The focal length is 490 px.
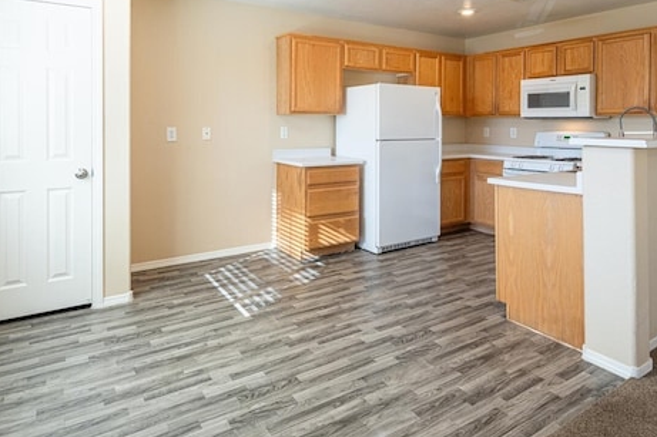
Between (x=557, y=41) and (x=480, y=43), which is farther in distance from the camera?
(x=480, y=43)

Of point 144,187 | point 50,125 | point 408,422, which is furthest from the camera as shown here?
point 144,187

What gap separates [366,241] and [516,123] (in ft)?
8.15

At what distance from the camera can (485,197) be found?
5.58 m

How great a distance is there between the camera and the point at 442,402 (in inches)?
86.8

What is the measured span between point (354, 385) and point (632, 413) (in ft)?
3.92

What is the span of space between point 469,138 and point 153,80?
4068 millimetres

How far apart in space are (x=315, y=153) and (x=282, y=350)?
9.37ft

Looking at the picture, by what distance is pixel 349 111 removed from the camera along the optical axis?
5.07 meters

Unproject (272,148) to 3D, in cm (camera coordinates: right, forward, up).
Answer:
(-55, 497, 71)

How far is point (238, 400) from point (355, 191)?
9.35 feet

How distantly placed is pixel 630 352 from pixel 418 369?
1.02 metres

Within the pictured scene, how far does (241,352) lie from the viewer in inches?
108

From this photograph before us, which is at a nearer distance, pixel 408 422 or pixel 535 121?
pixel 408 422

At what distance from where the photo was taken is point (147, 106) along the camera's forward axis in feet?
14.0

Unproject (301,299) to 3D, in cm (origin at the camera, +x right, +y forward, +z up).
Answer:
(-19, 357, -57)

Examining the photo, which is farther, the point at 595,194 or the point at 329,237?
the point at 329,237

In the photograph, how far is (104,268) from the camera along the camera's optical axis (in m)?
3.49

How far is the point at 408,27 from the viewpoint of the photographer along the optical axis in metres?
5.61

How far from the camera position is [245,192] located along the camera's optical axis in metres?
4.87

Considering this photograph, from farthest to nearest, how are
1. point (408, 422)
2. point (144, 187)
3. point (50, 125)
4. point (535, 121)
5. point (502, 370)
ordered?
point (535, 121) > point (144, 187) > point (50, 125) > point (502, 370) > point (408, 422)

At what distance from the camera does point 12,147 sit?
3.11 metres

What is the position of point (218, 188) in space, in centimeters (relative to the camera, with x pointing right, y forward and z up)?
(-103, 471, 29)
